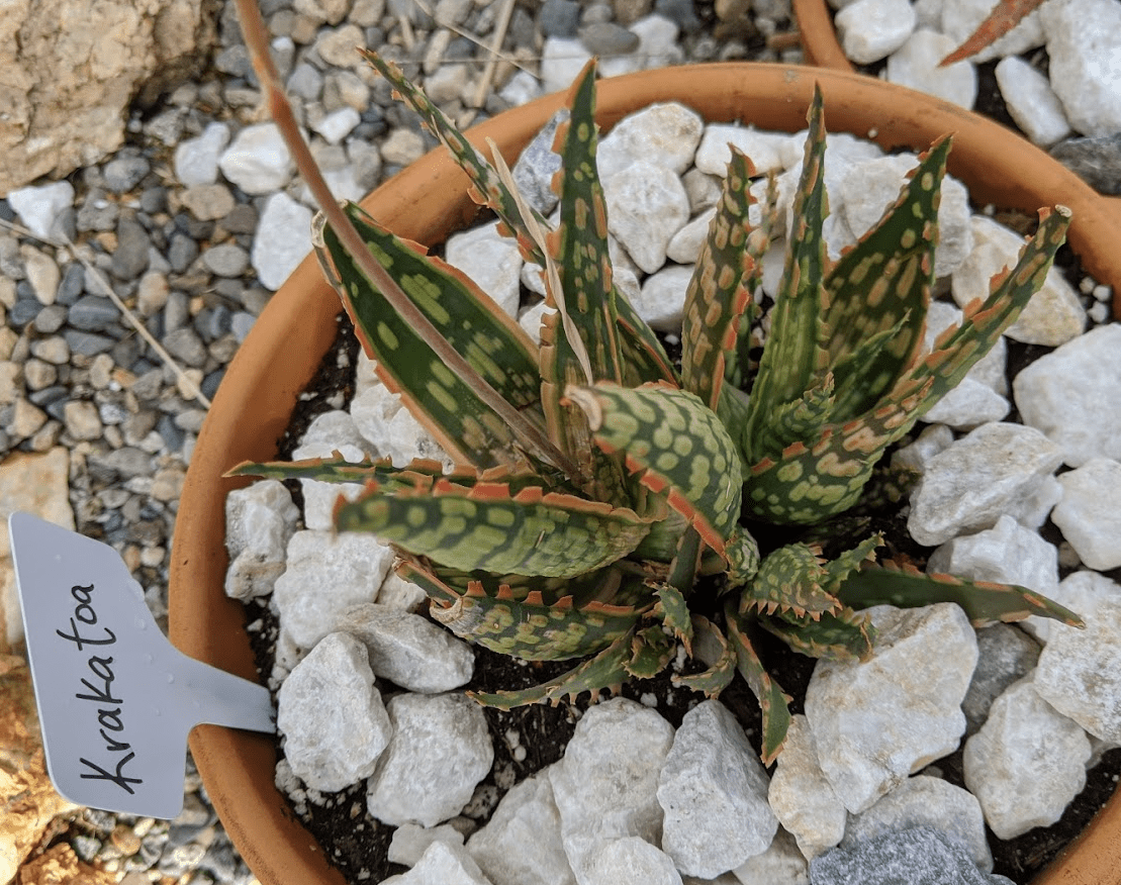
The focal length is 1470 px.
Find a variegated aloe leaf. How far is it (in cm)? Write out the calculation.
Pixel: (510, 214)
Edges: (376, 53), (668, 379)
Apparent size = sqrt((668 - 376)**2 + (379 - 53)**2) = 438 px
Real size ~ 8.3 cm
Depth = focal length * real size / apparent size = 1470 * 8.3 / 438 = 27.9 cm
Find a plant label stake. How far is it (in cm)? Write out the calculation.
Pixel: (113, 677)
Edges: (21, 513), (181, 806)
Apparent size = sqrt((181 - 21)**2 + (806 - 513)**2) = 334 px
Real size ~ 6.9 cm
Depth = focal length * real size / apparent size = 1470 * 6.9 / 334 = 30.4 cm
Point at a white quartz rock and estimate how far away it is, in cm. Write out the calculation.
Pixel: (892, 701)
Edges: (833, 789), (958, 607)
Apparent size = sqrt((958 - 833)**2 + (789 - 607)**2) = 221 px
Real size ~ 4.6 cm
Depth = focal length * real size / apparent size = 1470 * 4.6 / 221 = 30.6 cm
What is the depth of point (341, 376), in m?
0.391
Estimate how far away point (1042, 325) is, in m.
0.357
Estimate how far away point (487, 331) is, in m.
0.306
